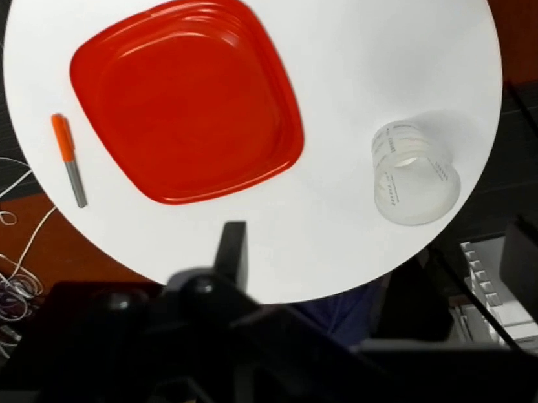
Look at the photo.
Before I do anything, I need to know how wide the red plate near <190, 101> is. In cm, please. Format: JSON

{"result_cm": 25.1}

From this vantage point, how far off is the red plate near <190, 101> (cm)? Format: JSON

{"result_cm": 57.5}

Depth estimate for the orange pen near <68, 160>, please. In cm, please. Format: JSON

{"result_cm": 63.5}

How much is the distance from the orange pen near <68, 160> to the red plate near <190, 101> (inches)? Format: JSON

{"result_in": 7.8}

